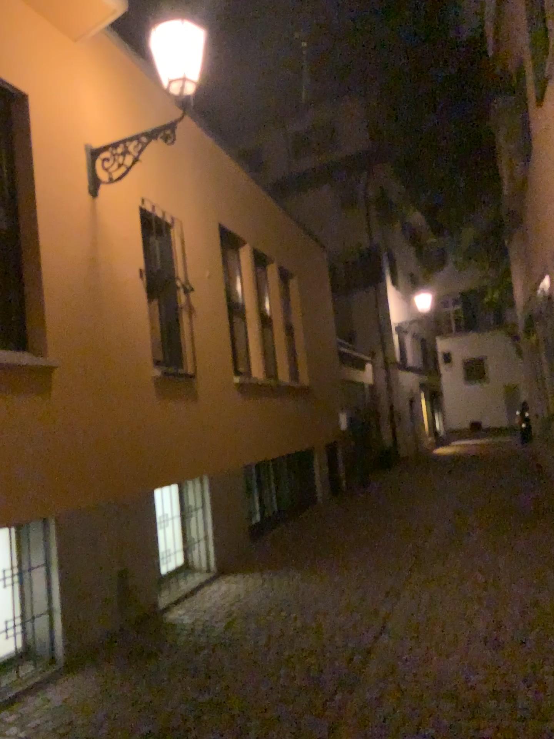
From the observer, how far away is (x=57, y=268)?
14.9 ft

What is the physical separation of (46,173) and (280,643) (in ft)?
12.6

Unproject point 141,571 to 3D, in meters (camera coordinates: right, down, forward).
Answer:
(-1.10, 1.72, 4.97)

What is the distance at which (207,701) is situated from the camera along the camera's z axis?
11.4 ft

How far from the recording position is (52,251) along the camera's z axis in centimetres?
454

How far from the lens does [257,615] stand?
4609mm

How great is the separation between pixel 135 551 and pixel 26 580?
109 cm

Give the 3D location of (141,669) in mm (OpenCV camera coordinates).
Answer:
(-848, 1945, 3820)

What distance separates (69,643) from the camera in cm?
416

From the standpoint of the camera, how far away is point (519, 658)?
3.48m

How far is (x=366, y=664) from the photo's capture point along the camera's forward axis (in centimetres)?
370

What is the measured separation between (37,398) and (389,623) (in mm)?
2958

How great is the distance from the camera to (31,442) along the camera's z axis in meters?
4.07

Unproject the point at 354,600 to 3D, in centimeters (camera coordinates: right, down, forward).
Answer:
(64, 193, 488)

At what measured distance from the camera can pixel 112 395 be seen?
490cm
